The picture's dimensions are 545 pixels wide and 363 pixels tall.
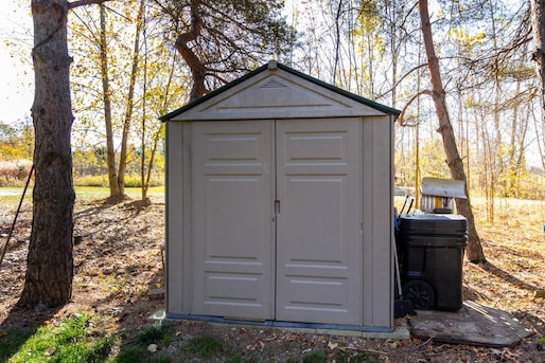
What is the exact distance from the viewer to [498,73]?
18.9 ft

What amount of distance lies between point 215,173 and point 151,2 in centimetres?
417

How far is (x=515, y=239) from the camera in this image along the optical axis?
8110 mm

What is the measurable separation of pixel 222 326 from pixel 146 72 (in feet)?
32.7

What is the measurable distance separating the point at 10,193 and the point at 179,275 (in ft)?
49.3

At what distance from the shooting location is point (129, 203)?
11873 millimetres

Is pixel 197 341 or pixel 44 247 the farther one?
pixel 44 247

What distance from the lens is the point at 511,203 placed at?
1184 cm

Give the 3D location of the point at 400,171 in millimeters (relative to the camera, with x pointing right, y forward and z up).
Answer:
(6062, 16169, 456)

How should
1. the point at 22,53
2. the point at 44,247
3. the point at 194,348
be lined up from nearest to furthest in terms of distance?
the point at 194,348
the point at 44,247
the point at 22,53

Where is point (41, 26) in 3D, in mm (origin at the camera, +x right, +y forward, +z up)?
(-2446, 3914, 1653)

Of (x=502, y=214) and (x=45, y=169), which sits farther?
(x=502, y=214)

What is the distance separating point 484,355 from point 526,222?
957cm

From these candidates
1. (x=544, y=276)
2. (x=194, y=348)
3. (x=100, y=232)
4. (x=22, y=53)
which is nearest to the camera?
(x=194, y=348)

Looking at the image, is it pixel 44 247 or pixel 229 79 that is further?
pixel 229 79

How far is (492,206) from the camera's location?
1042cm

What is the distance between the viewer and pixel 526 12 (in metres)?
5.03

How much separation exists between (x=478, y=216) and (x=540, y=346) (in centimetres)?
972

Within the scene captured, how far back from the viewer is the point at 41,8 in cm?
391

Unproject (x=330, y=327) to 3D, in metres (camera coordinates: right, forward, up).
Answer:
(0.53, 3.18, -1.34)

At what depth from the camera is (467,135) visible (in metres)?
13.7

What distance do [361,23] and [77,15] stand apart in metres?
8.28

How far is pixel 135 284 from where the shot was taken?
4899mm
